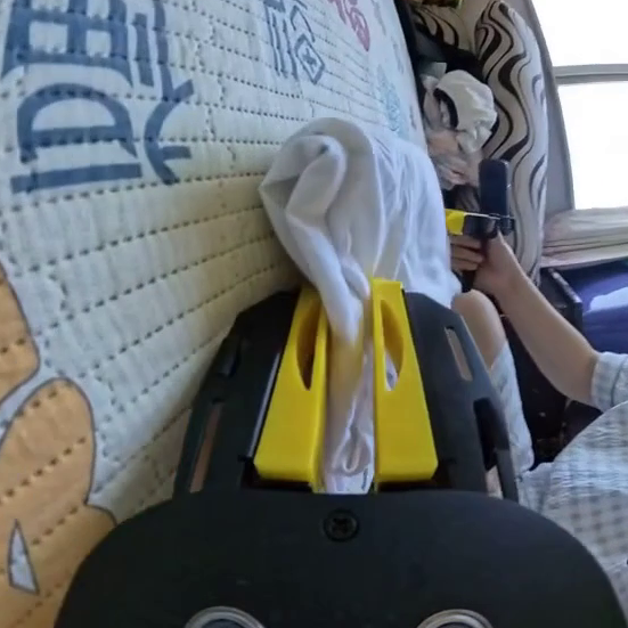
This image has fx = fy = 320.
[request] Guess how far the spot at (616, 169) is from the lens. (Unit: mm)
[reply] 886 mm from the camera.
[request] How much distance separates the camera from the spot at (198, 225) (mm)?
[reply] Depth: 86 mm.
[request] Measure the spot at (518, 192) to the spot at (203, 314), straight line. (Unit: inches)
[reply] ~29.5 in
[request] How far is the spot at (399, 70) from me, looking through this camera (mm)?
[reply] Estimated at 362 mm.
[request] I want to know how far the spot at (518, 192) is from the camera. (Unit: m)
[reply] The depth is 0.588 m.
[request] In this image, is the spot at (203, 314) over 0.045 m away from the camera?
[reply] Yes.
